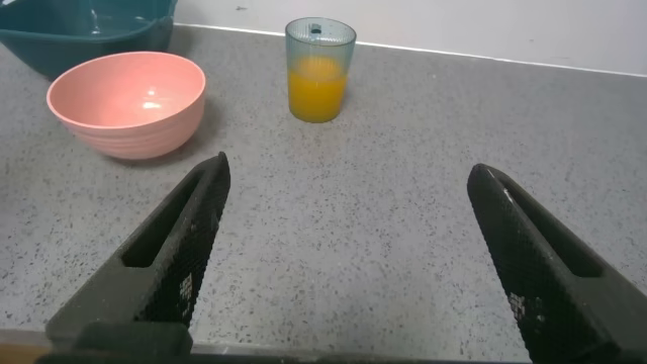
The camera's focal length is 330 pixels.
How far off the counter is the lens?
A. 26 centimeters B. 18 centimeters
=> A. 26 centimeters
